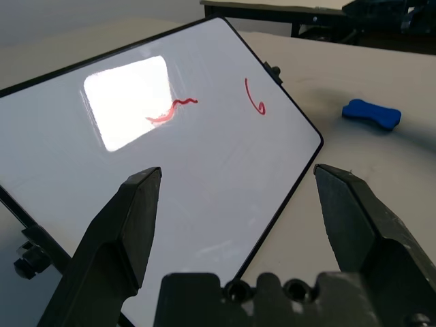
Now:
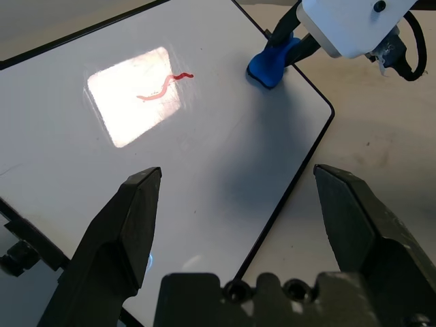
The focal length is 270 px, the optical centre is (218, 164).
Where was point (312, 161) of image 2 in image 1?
[301, 184]
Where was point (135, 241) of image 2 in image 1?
on the gripper
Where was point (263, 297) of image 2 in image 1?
on the gripper
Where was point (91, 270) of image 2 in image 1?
on the gripper
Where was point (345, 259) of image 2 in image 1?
on the gripper
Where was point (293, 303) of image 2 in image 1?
on the gripper
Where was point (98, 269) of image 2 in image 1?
on the gripper
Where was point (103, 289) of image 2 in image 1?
on the gripper
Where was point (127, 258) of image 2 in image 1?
on the gripper
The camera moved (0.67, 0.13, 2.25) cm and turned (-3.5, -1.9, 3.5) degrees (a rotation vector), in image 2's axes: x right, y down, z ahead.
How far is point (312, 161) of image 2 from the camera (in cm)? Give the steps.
Same point in image 1: (301, 184)
Lens distortion: small
With the camera's turn undone = (301, 184) rotated by (3.5, 1.9, -3.5) degrees = (311, 162)
Disparity in x = 311 - 312 = -1 px, too small to triangulate
Estimated depth ~ 26.4 cm
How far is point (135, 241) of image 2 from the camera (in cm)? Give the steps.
Same point in image 1: it moves with the camera, so can't triangulate
Estimated depth ~ 8.7 cm
